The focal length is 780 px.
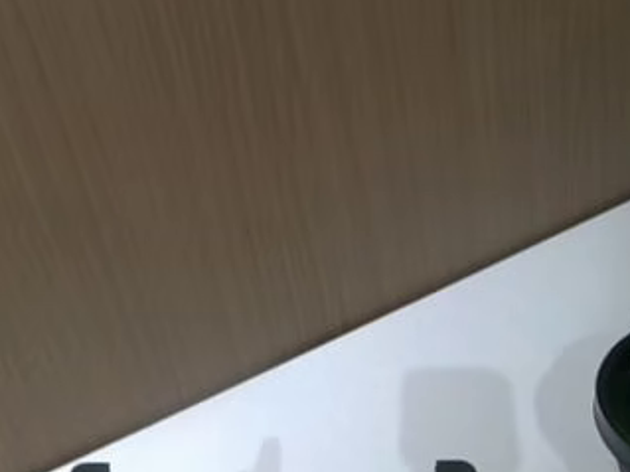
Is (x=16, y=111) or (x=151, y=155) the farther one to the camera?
(x=151, y=155)

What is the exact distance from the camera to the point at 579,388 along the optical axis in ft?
1.21

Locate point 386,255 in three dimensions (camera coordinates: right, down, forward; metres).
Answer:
(0.040, 0.012, 0.454)

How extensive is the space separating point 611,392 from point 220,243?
225 mm

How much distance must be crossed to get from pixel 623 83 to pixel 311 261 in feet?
0.78

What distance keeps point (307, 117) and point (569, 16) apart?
0.18 meters

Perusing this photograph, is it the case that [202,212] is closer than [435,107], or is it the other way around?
[202,212]

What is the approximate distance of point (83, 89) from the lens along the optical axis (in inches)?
13.26

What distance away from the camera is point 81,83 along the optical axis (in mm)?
336

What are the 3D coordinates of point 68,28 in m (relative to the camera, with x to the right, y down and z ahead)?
(-0.103, -0.086, 0.327)

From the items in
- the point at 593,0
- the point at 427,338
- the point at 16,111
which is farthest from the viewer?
the point at 593,0

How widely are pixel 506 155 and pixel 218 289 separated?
0.20 metres

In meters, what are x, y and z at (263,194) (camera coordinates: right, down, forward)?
(-0.027, -0.020, 0.399)

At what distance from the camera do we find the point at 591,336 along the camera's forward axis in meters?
0.41

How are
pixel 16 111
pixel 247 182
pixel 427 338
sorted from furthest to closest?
1. pixel 427 338
2. pixel 247 182
3. pixel 16 111

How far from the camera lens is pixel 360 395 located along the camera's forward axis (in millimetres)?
392

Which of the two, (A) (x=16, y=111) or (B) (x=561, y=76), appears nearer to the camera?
(A) (x=16, y=111)

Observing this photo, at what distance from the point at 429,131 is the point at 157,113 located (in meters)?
0.16

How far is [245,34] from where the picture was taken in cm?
37.1

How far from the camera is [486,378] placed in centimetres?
38.8

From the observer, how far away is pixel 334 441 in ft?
1.19

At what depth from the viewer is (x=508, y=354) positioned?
1.325ft

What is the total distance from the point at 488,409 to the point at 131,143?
0.678 feet
